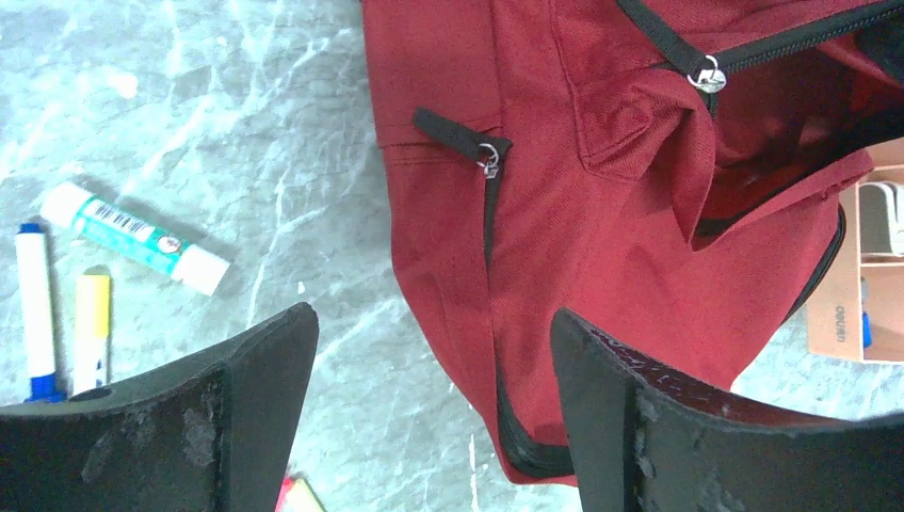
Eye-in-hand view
Query: from the fingertips, is the yellow marker at column 92, row 332 under 0.1 m away
Answer in JSON.
Result: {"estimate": false}
Query: In the left-right direction, how far is the blue marker at column 34, row 309 from the fingers (meters)? Answer in JSON. Use signs: + is right.
Result: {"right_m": -0.190}
Query: How much approach distance remains between the fingertips and the glue stick (meters)? Answer in JSON.
Result: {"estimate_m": 0.062}
